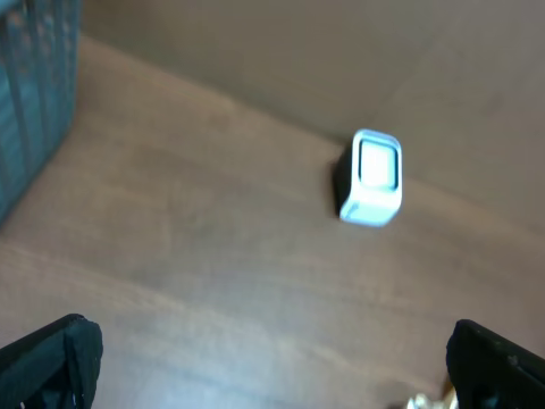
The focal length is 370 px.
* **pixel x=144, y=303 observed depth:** 41.9 cm
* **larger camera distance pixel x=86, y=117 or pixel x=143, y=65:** pixel x=143, y=65
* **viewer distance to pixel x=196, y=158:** 55.6 cm
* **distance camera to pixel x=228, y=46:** 59.4 cm
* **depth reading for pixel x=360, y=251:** 56.9 cm
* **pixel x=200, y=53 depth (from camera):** 61.7 cm
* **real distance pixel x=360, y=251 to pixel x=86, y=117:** 45.1 cm
